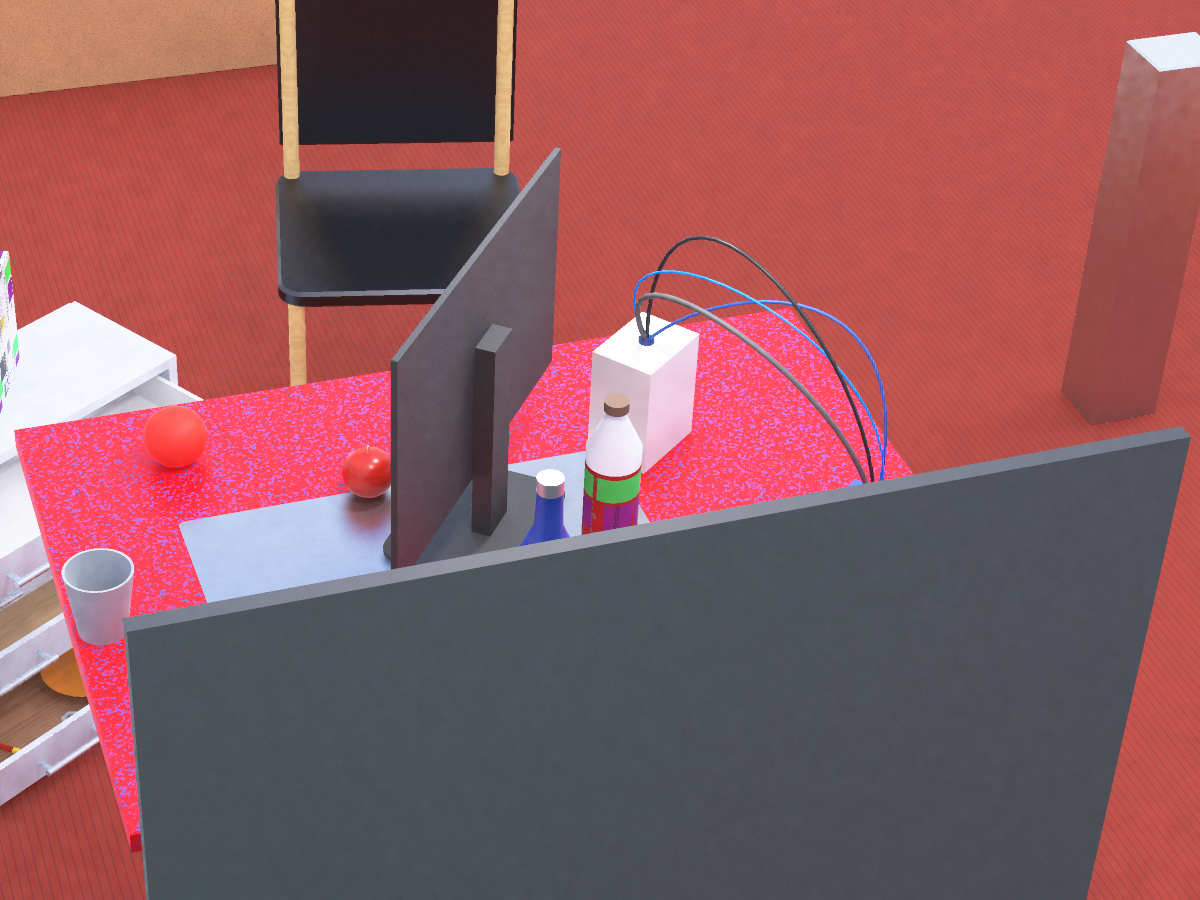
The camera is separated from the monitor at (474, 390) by 296 cm.
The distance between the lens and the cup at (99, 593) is 284 cm.
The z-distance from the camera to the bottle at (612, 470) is 298 cm.
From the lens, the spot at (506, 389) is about 300 cm away.
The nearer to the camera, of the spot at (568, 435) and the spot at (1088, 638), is the spot at (1088, 638).
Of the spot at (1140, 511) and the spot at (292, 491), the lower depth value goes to the spot at (1140, 511).
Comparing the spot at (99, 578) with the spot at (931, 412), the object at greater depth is the spot at (931, 412).
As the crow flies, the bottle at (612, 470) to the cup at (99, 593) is 61 cm.
